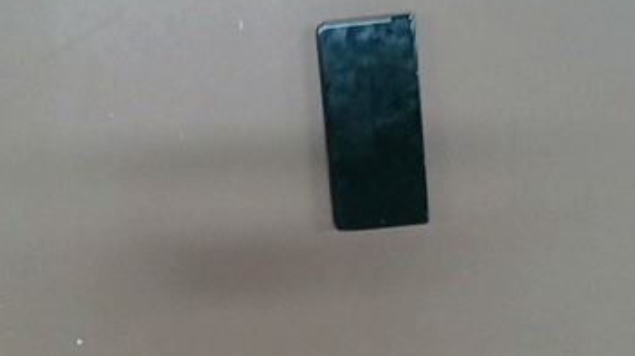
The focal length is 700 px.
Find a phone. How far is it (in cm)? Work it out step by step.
Pixel: (375, 124)
Opposite edges: (364, 20), (382, 228)
Size in pixels = √((382 − 364)² + (228 − 20)²) = 209 px
True size ≈ 15.6 cm
Distance = focal length × true size ÷ size in pixels = 700 × 15.6 ÷ 209 = 52.2 cm
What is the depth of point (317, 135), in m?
0.528
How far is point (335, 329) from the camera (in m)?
0.554
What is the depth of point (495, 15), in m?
0.512
